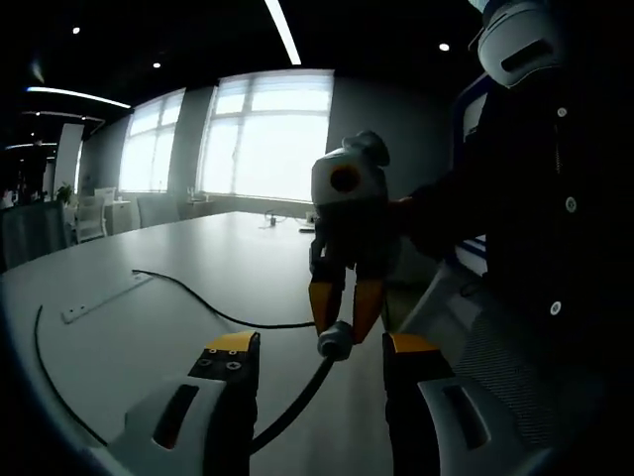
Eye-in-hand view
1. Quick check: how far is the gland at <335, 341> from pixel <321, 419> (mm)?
151 millimeters
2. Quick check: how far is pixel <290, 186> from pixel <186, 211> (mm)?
1623 millimeters
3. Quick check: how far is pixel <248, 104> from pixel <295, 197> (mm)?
1527 millimeters
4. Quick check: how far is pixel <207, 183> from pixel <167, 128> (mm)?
1483 millimeters
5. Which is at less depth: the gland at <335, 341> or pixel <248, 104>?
That's the gland at <335, 341>.
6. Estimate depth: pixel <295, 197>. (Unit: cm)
It's 249.8 centimeters away.
